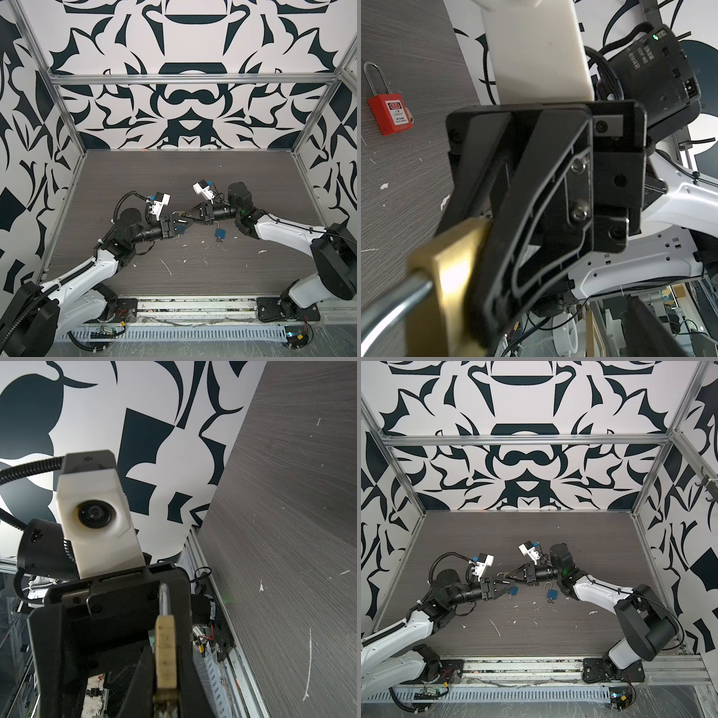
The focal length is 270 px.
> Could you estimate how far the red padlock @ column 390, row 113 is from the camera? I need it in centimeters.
Approx. 33.8 cm.
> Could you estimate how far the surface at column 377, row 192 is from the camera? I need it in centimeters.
Approx. 31.7 cm.
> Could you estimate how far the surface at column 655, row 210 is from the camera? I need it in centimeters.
Approx. 26.3 cm.
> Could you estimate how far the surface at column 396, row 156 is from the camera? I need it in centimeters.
Approx. 35.7 cm.
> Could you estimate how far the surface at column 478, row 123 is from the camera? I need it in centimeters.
Approx. 11.4 cm.
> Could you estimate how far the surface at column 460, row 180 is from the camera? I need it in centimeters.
Approx. 9.2 cm.
